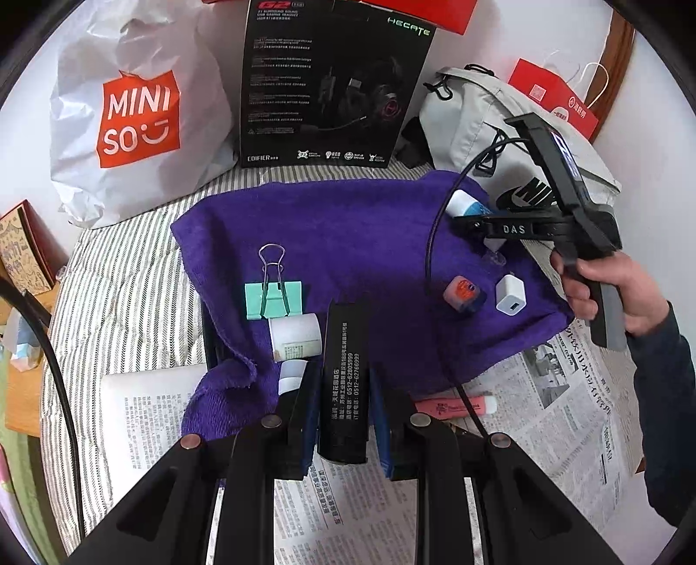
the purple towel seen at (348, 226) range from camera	262 millimeters.
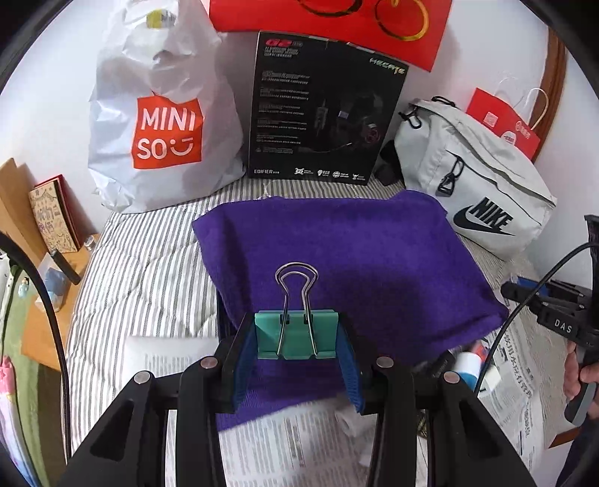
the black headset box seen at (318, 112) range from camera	272 millimeters.
